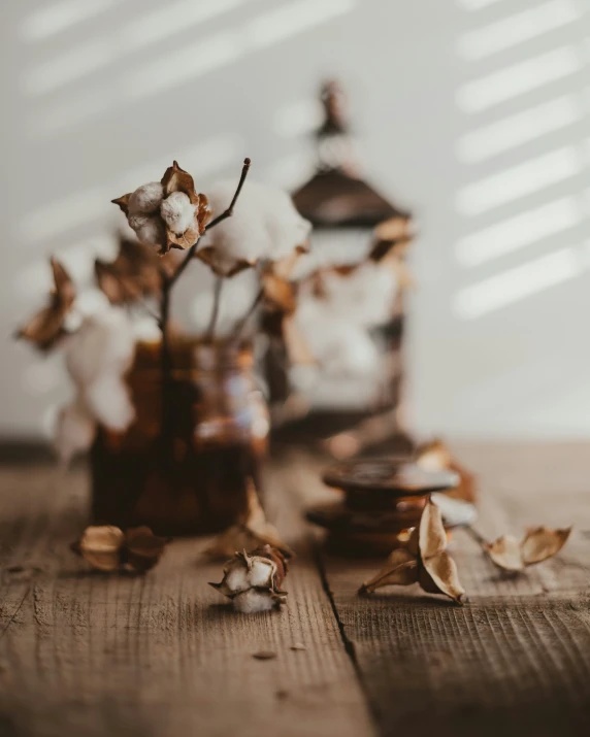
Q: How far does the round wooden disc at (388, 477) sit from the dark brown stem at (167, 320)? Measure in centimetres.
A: A straight line from the dark brown stem at (167, 320) to the round wooden disc at (388, 477) would be 13.5cm long.
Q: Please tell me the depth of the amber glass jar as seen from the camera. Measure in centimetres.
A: The estimated depth of the amber glass jar from the camera is 62.5cm.
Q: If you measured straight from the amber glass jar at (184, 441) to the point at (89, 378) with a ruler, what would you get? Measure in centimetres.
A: Measured in 3D, the distance from the amber glass jar at (184, 441) to the point at (89, 378) is 5.8cm.
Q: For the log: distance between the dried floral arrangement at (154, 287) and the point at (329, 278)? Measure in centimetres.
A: A straight line from the dried floral arrangement at (154, 287) to the point at (329, 278) would be 9.9cm long.
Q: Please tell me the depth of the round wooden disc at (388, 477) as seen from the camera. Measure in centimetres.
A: From where the picture was taken, the round wooden disc at (388, 477) is about 61.3cm away.
